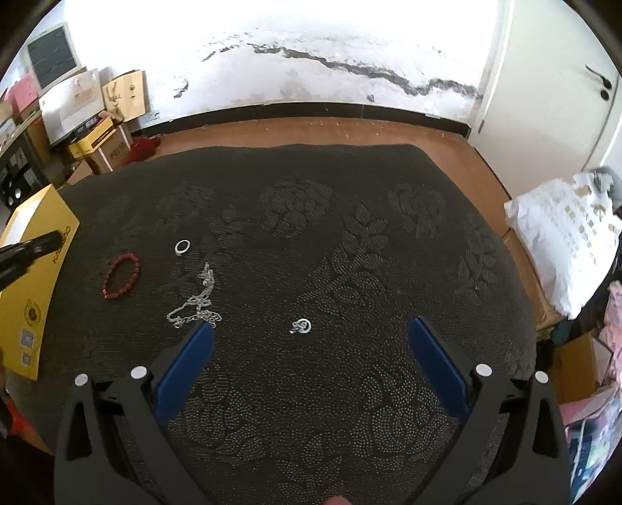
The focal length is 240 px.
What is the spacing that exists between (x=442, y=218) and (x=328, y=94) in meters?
1.322

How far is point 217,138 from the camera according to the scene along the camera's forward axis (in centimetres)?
123.2

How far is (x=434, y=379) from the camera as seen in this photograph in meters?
0.075

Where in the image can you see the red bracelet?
(121, 274)

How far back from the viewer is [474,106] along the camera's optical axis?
111.5cm

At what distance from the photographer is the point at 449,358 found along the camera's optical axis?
0.070m

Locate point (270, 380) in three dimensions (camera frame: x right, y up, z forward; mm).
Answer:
(-35, -106, 178)

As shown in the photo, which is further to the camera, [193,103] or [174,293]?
[193,103]

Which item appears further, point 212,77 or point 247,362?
point 212,77

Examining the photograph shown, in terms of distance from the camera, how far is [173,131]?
133.4cm

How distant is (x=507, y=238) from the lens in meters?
0.622

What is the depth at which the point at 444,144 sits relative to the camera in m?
1.238

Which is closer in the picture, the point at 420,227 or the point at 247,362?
the point at 247,362

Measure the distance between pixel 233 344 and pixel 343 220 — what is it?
0.594 ft

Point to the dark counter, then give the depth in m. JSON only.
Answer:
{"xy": [311, 233], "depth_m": 0.265}

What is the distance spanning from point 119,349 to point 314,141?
1.236m

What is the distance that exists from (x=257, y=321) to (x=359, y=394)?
112 millimetres

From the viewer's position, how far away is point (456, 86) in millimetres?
1045

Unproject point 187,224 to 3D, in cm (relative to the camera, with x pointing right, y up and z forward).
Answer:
(-15.9, 3.8, 27.3)
